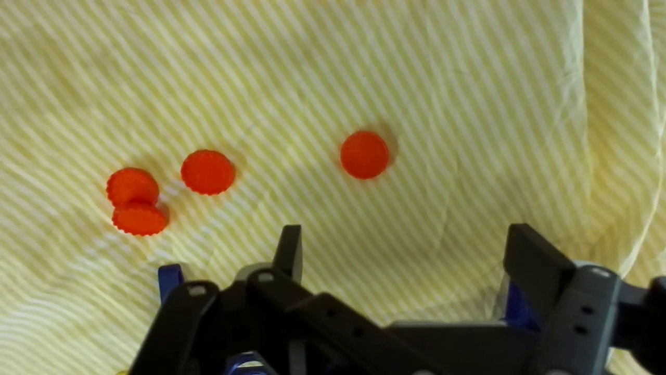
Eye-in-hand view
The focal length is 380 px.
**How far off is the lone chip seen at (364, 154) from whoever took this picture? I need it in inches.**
9.7 inches, roughly.

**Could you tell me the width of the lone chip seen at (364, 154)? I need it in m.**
I'd estimate 0.032 meters.

